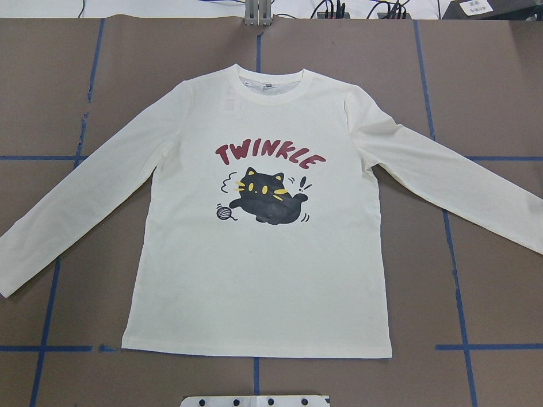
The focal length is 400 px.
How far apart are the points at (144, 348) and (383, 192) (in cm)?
57.7
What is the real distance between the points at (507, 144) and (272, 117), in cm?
54.3
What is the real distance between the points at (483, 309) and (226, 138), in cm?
64.0
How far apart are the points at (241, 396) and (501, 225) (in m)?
0.634
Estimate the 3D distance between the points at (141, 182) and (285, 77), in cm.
42.1
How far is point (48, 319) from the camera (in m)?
0.769
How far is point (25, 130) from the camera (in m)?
0.921
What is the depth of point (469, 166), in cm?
89.8
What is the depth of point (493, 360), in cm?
75.7
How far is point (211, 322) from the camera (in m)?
0.770
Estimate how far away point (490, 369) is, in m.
0.751
